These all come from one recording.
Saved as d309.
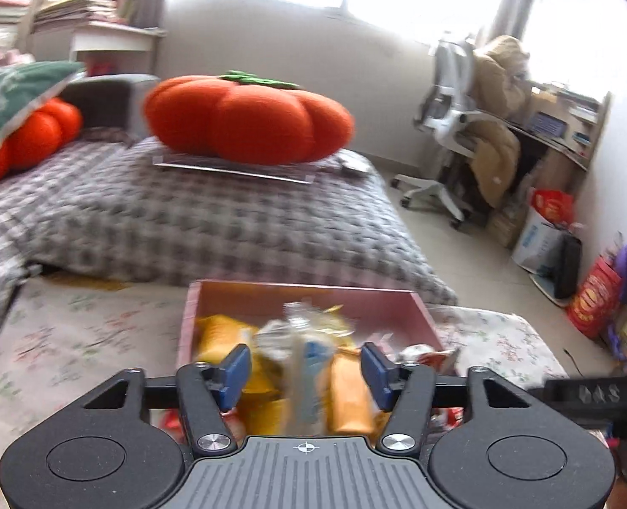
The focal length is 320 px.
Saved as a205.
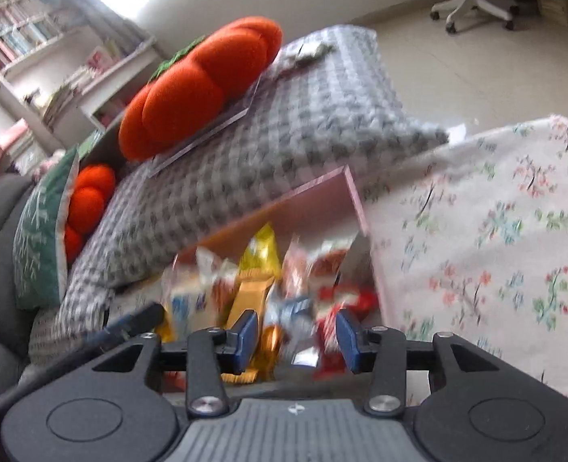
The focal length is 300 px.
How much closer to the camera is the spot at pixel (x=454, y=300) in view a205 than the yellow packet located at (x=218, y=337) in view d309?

0.031 m

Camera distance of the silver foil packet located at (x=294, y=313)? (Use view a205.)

0.194 m

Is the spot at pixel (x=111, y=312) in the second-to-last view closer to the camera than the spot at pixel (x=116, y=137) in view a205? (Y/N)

Y

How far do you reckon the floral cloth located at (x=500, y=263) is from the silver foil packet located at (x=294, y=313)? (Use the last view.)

0.170 m

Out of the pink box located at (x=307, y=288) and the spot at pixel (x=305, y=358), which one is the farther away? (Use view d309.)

the pink box located at (x=307, y=288)

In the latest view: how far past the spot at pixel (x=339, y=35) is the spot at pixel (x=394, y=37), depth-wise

0.805 m

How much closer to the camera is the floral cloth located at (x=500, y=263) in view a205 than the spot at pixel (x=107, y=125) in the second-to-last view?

0.360 m

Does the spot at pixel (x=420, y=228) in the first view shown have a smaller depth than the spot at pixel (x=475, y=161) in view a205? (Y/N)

N

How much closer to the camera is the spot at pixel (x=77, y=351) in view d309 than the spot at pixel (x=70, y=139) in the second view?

0.919 m

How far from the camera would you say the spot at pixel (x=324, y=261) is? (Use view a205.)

0.228 m

